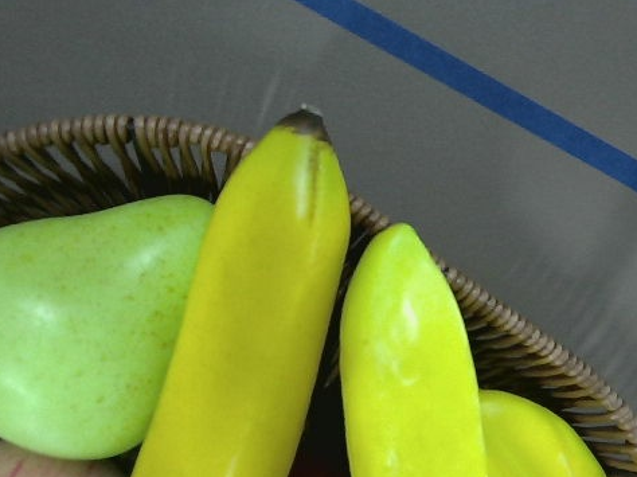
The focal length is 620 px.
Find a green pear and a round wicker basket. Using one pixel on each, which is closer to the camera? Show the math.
Green pear: pixel (57, 312), depth ~ 16.3 cm
Round wicker basket: pixel (71, 167), depth ~ 19.6 cm
Compare the depths: 16.3 < 19.6
Answer: green pear
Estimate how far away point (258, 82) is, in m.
0.220
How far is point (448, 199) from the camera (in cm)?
23.1
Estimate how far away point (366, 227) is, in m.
0.190
